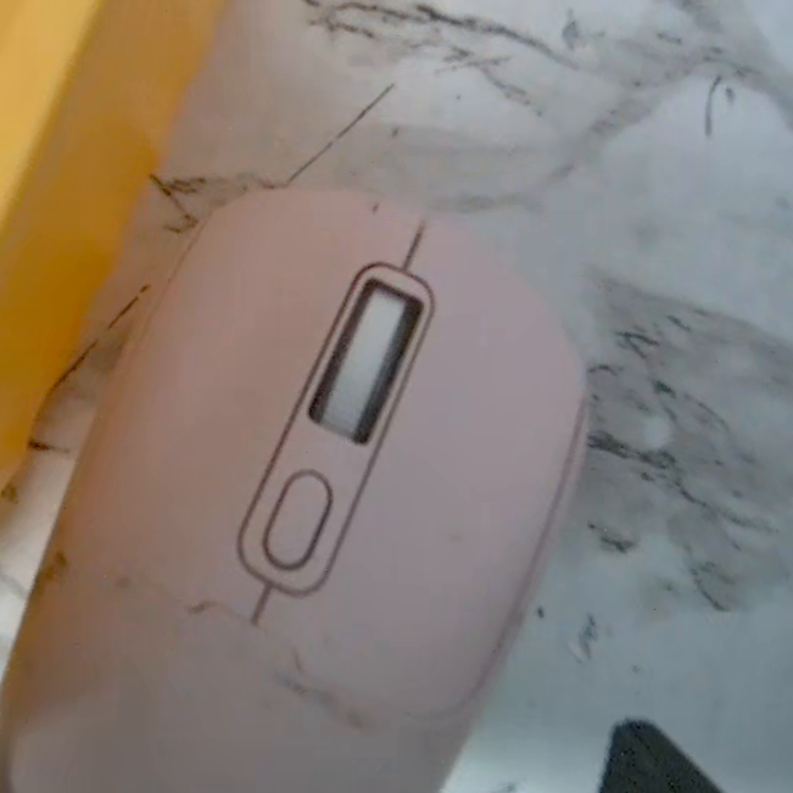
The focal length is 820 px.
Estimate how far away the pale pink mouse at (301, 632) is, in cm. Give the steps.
True span ≈ 5.3 cm
Edge pixels: (54, 535), (484, 705)
Span in pixels = √((484 − 54)² + (705 − 535)²) = 462 px
Distance from the camera = focal length × true span ÷ span in pixels = 820 × 5.3 ÷ 462 = 9.4 cm
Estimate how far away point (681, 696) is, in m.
0.115
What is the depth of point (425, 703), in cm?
9.0
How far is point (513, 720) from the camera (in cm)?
11.7
